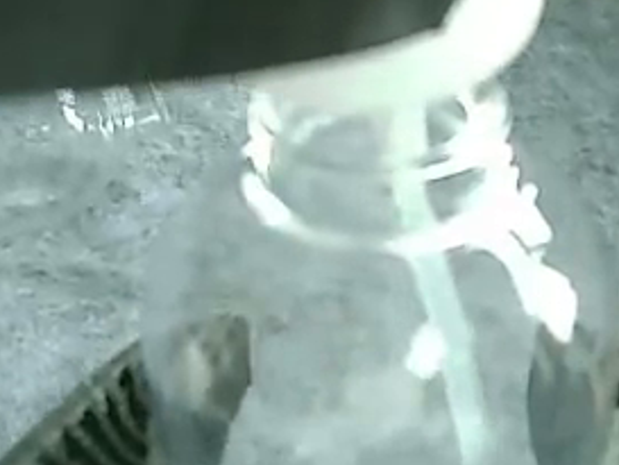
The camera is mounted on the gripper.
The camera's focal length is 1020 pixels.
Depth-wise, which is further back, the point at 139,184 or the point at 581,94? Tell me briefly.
The point at 581,94, I'd say.
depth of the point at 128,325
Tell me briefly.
Roughly 9.7 inches.
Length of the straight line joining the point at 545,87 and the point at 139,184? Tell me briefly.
Roughly 5.6 inches.
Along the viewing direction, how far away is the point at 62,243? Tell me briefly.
About 10.2 inches from the camera.
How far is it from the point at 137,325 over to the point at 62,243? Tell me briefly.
1.2 inches or so.
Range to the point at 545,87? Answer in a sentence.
It's roughly 13.1 inches from the lens.
